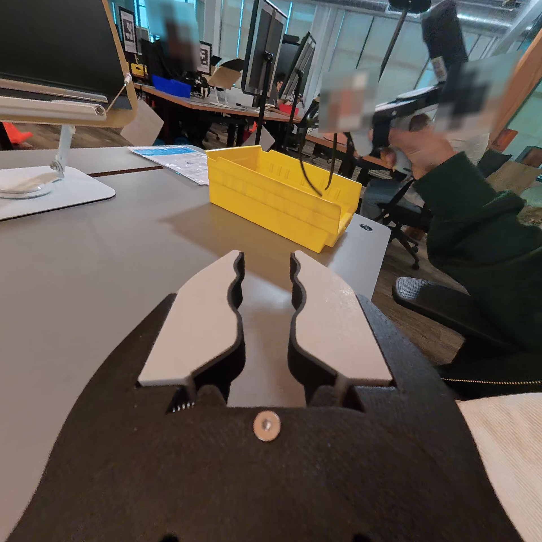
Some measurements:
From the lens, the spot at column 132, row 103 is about 14.6 inches away.
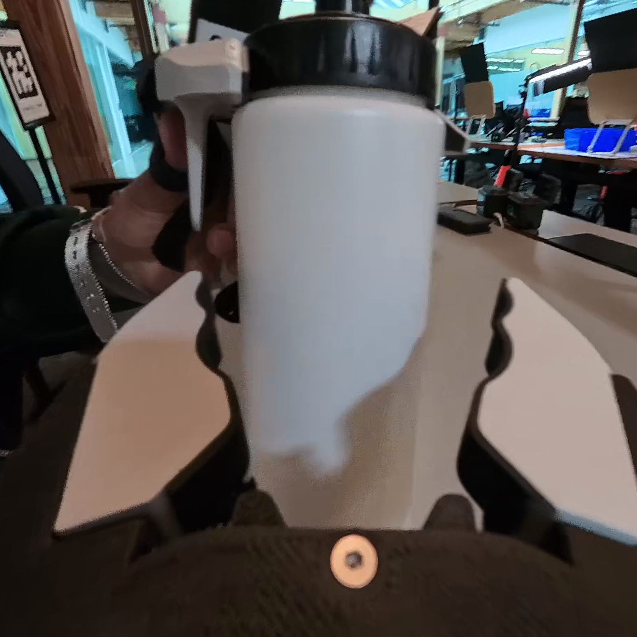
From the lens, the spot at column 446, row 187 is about 41.1 inches away.
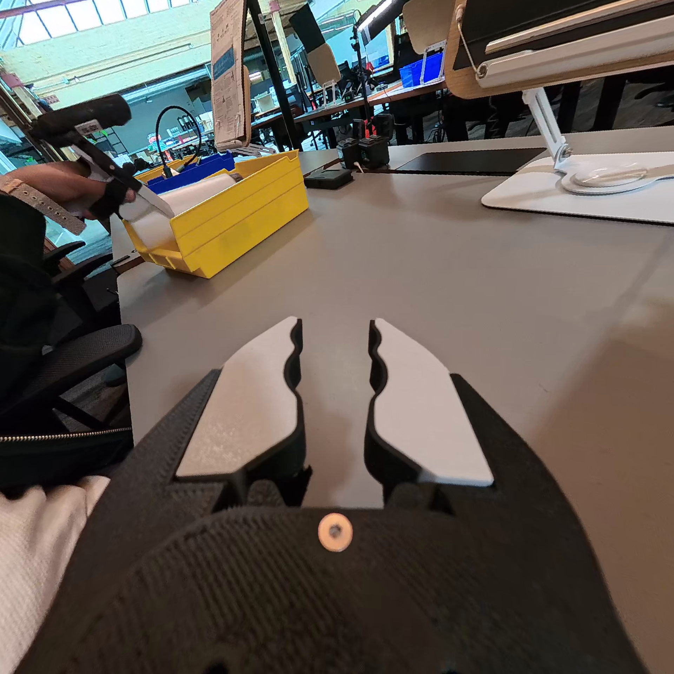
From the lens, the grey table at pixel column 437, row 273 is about 11.9 inches away.
